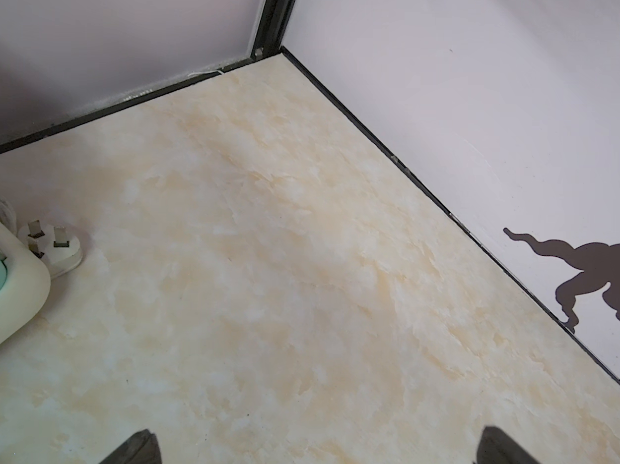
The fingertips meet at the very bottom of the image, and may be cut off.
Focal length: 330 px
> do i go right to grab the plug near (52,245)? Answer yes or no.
no
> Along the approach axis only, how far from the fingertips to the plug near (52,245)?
Close to 154 mm.
